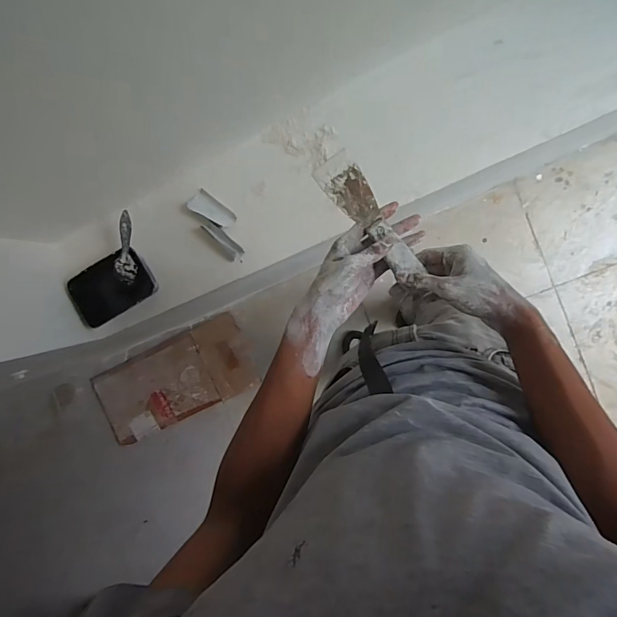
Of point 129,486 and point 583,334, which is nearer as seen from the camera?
point 583,334

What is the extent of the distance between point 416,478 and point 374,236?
0.285 metres

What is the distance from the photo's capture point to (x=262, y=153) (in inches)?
34.13

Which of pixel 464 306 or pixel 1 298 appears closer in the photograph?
pixel 464 306

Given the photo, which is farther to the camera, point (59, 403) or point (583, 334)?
point (59, 403)

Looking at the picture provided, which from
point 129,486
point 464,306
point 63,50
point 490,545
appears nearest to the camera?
point 490,545

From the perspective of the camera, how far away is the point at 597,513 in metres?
0.350

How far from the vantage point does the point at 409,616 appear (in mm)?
182

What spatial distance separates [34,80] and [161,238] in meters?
0.349

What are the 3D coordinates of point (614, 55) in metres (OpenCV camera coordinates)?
(0.590, -0.488, 0.787)

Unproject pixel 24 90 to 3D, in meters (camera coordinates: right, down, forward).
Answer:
(-0.511, -0.393, 0.737)

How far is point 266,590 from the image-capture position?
0.219 meters

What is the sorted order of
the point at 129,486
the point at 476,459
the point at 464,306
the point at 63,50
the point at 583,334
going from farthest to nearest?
the point at 129,486 > the point at 583,334 > the point at 63,50 > the point at 464,306 > the point at 476,459

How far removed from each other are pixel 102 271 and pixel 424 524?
2.798 ft

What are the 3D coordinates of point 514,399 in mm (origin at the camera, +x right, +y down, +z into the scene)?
(222, 98, 440)

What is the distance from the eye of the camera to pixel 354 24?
0.865 m

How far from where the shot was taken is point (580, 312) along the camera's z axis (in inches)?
54.08

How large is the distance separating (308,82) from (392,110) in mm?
200

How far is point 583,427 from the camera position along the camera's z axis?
370 millimetres

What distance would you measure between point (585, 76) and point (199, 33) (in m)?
0.763

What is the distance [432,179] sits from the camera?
855 millimetres

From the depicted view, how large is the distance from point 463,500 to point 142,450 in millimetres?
1611

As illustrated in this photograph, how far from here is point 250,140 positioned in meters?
0.865
